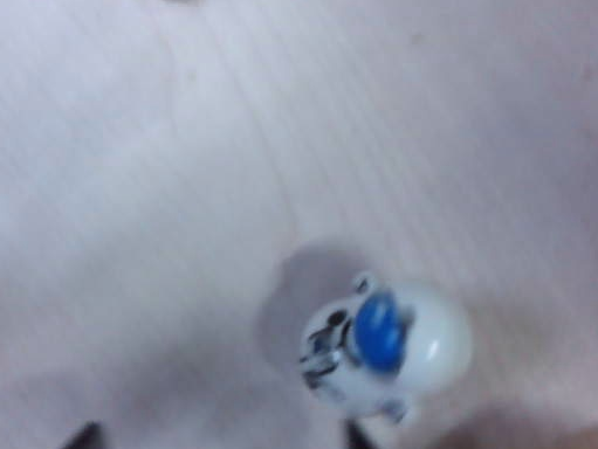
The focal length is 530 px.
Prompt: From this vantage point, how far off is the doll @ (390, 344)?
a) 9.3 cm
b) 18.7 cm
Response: a) 9.3 cm

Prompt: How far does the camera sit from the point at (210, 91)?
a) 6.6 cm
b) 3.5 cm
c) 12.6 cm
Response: c) 12.6 cm

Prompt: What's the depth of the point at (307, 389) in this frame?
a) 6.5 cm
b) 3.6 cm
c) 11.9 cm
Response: c) 11.9 cm

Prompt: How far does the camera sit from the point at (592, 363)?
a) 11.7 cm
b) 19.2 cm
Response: a) 11.7 cm

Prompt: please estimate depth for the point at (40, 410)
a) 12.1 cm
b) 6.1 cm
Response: a) 12.1 cm

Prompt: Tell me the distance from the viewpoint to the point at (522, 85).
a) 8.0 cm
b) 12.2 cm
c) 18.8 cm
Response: b) 12.2 cm

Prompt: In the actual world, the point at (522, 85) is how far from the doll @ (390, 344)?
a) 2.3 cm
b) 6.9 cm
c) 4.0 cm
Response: b) 6.9 cm

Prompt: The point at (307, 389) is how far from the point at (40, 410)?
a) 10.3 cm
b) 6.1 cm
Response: b) 6.1 cm

